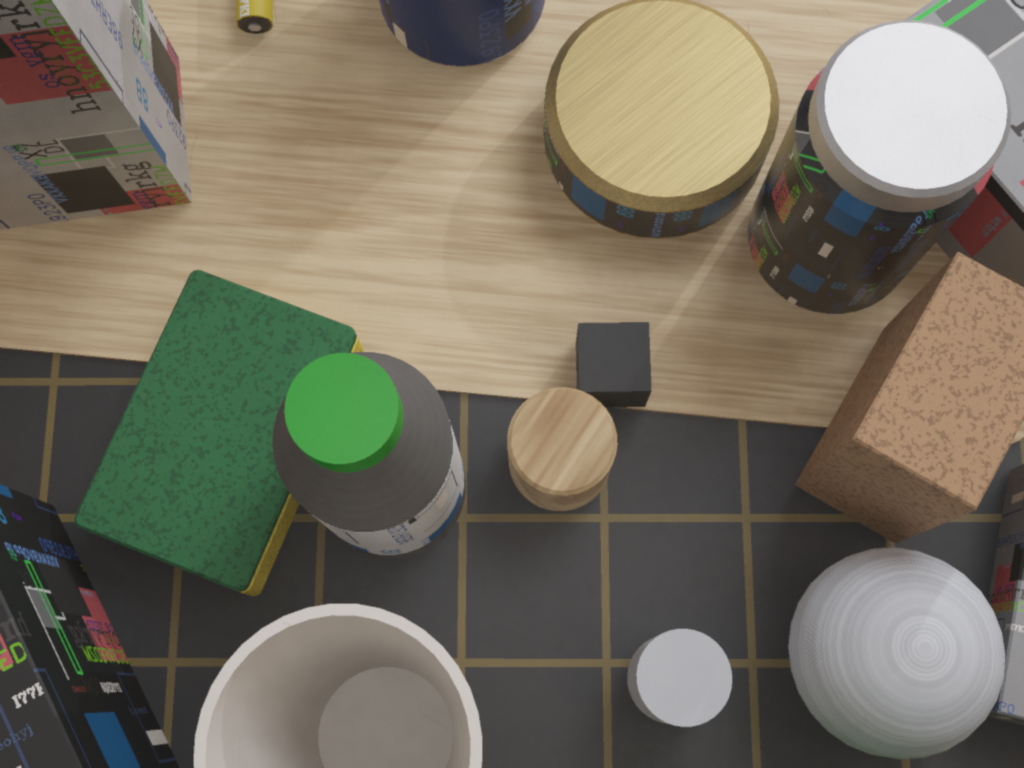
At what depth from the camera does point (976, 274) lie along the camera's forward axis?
1.248ft

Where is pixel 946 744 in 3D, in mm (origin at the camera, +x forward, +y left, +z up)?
(385, -134, -111)

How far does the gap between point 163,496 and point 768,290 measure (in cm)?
23.1

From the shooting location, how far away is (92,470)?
45.8cm

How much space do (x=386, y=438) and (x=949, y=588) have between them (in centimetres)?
18.4

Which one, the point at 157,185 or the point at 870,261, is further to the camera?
the point at 157,185

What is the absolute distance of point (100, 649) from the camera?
0.417 meters

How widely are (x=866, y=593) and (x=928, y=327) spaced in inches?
3.29

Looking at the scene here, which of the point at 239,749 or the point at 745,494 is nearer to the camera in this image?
the point at 239,749

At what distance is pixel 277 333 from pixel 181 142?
0.308 ft

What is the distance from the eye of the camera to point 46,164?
432mm

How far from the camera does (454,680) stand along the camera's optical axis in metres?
0.328

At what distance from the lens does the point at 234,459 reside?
16.88 inches

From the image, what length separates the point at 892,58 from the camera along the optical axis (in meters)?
0.367

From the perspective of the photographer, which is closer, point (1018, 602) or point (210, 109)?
point (1018, 602)

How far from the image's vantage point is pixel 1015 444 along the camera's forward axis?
1.494ft

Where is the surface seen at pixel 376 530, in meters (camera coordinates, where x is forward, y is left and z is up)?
(0.372, 0.040, -0.044)
